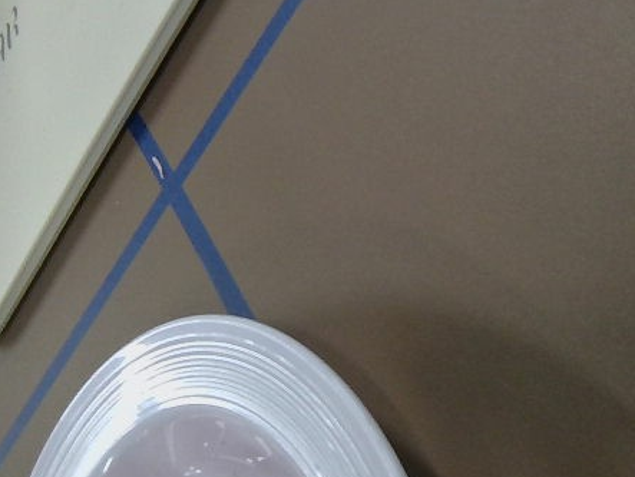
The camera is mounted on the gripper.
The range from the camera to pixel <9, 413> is 0.373 metres.
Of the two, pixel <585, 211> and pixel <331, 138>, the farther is pixel <331, 138>.
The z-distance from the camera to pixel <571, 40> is 0.177 metres.
